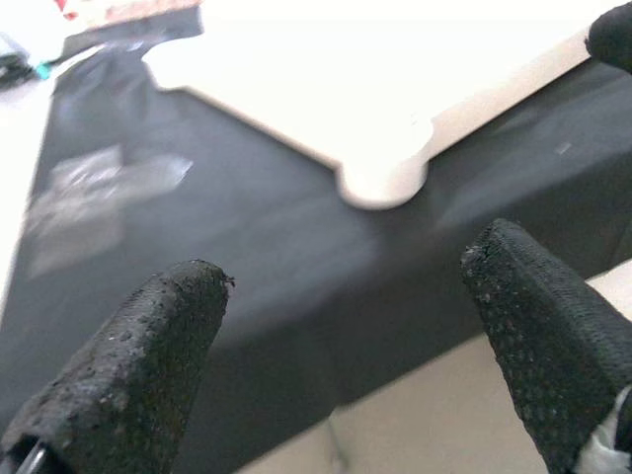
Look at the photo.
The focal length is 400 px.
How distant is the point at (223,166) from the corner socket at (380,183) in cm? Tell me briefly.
From the corner socket at (380,183) to the point at (223,166) it is 14.0 centimetres.

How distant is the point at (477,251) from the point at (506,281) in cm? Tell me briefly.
From the point at (506,281) to the point at (477,251) it is 1.4 centimetres.

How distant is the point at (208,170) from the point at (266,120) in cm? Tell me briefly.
From the point at (266,120) to the point at (208,170) it is 6.5 centimetres.

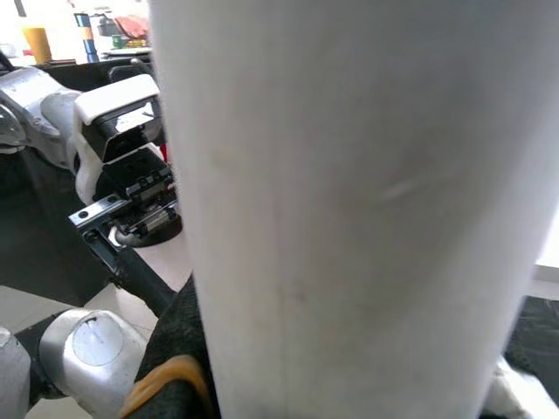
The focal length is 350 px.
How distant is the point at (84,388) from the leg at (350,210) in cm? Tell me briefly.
From the leg at (350,210) to the point at (84,388) it is 36.3 centimetres.

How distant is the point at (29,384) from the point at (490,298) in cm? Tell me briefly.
From the point at (490,298) to the point at (29,384) it is 38.8 centimetres.

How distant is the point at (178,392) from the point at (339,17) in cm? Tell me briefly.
From the point at (339,17) to the point at (178,392) it is 6.2 centimetres.

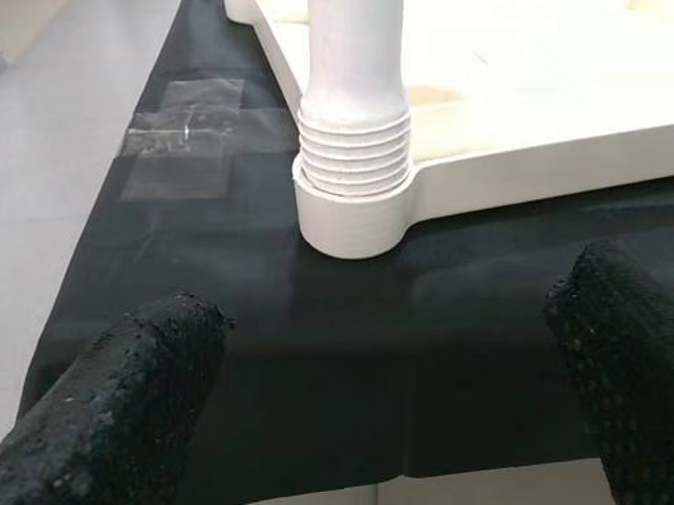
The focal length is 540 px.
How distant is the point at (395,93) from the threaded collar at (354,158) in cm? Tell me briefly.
From the threaded collar at (354,158) to the point at (395,93) it is 2.9 centimetres.

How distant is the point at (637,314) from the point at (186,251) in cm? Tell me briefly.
From the point at (186,251) to the point at (637,314) it is 21.6 centimetres.

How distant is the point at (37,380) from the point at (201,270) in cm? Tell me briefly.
From the point at (201,270) to the point at (37,380) it is 7.9 centimetres.

